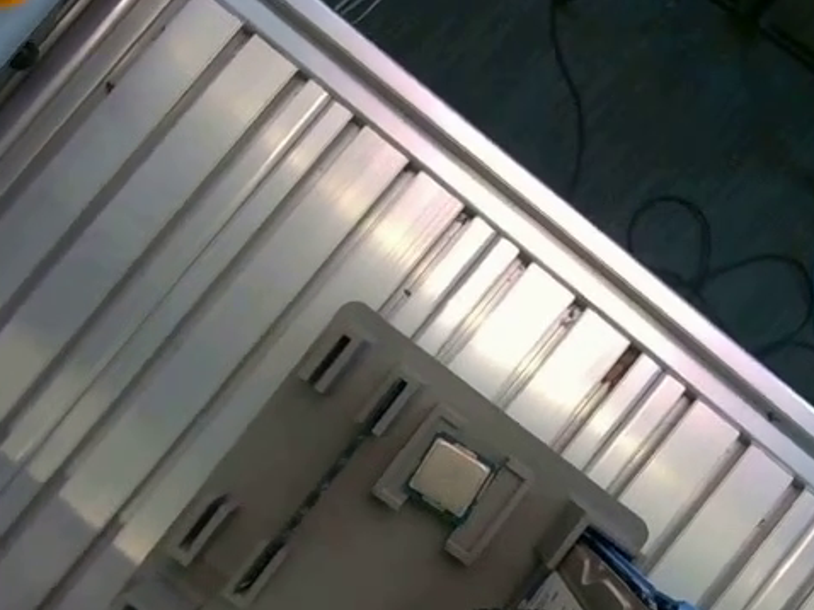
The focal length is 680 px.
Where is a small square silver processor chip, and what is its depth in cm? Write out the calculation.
Pixel: (452, 474)
Opposite edges: (423, 460), (477, 495)
Apparent size = sqrt((477 - 423)^2 + (495 - 460)^2) = 64 px
Actual size: about 3.4 cm
Distance from the camera = focal length * actual size / apparent size = 680 * 3.4 / 64 = 36.1 cm
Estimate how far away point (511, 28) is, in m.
1.233
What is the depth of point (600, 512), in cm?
36.4
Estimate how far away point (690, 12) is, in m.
1.243
